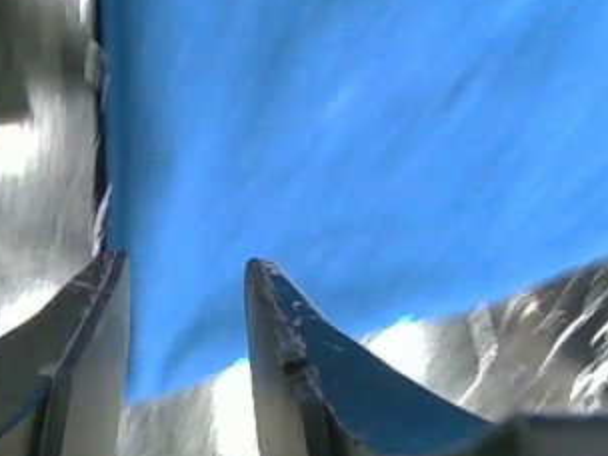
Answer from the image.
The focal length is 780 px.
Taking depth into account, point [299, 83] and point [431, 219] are 72 mm apart.
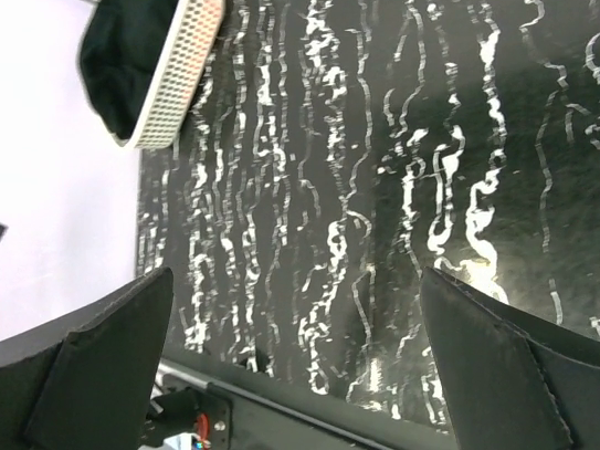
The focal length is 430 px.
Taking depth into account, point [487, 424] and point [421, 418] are 362 mm apart.
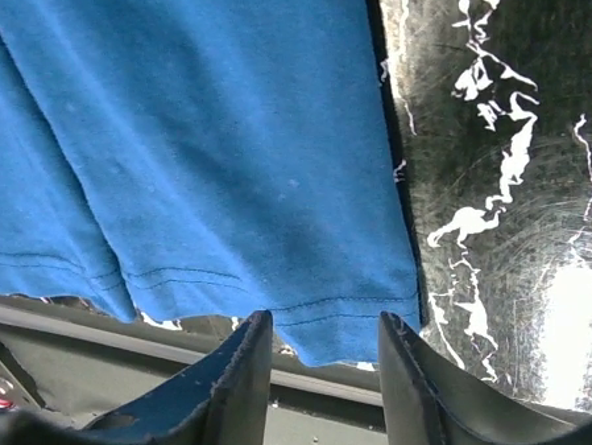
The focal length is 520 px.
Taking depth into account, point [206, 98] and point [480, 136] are 77 mm apart.
